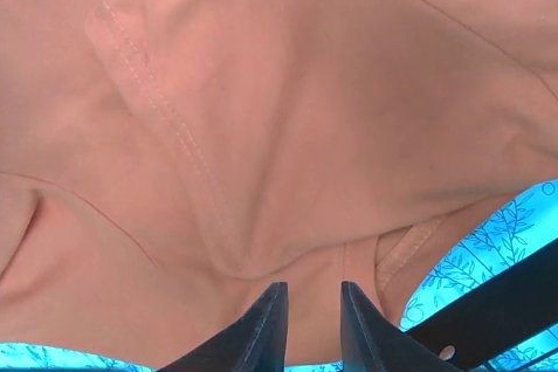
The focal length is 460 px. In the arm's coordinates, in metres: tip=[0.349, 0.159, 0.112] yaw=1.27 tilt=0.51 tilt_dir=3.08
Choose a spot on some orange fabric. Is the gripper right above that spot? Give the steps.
Orange fabric: pixel (191, 128)
Spot straight below the gripper: (341, 200)
Gap right in the picture ≈ -0.077 m
Gap up in the picture ≈ 0.036 m
Picture right, in the arm's axes = (cos(yaw), sin(yaw)) = (cos(1.27), sin(1.27)) = (0.296, 0.955)
Picture up, in the arm's axes = (-sin(yaw), cos(yaw)) = (-0.955, 0.296)
Move = gap right × picture right + gap up × picture up = -0.077 × (0.296, 0.955) + 0.036 × (-0.955, 0.296) = (-0.057, -0.063) m
Goal = tip + move = (0.349, 0.159) + (-0.057, -0.063) = (0.292, 0.096) m
Distance to move = √((-0.057)² + (-0.063)²) = 0.085 m
Lined up (within 0.02 m)? 0.085 ≥ 0.02, so no
